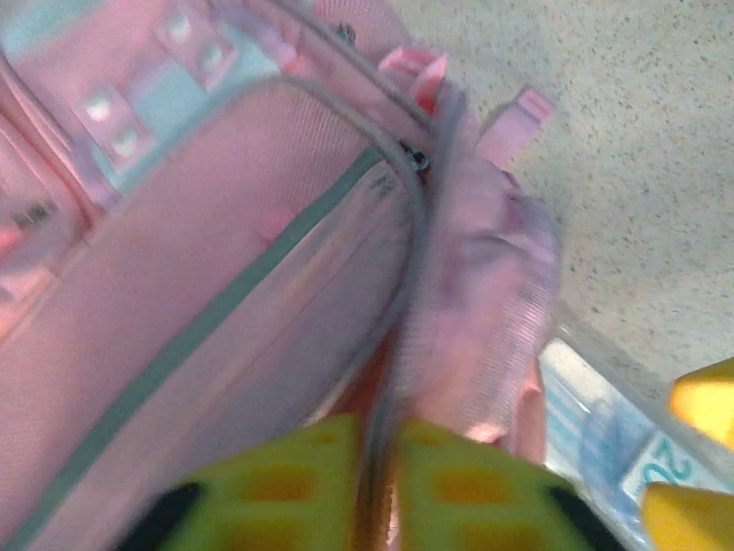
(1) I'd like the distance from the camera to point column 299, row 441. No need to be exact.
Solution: 8 cm.
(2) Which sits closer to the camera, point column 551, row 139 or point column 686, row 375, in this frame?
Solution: Closer: point column 686, row 375
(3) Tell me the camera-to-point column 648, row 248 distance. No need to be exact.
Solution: It's roughly 32 cm from the lens.
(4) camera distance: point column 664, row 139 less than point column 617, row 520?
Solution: No.
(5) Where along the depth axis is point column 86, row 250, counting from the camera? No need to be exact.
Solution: Maybe 23 cm.
